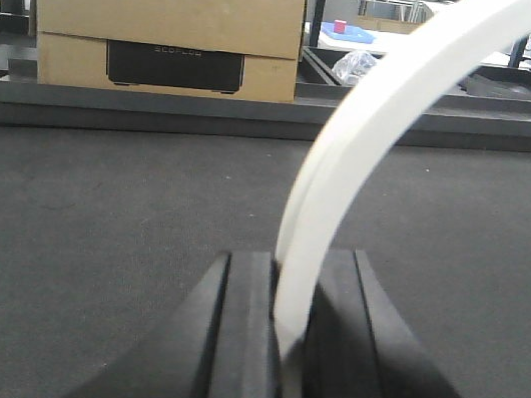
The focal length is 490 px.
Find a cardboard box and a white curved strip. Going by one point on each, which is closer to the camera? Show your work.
Cardboard box: pixel (194, 34), depth ≈ 88.3 cm
White curved strip: pixel (410, 78), depth ≈ 8.3 cm
Comparison: 8.3 < 88.3
Answer: white curved strip
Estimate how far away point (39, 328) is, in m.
0.474
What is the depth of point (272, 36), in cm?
91.6
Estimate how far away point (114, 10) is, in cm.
84.0
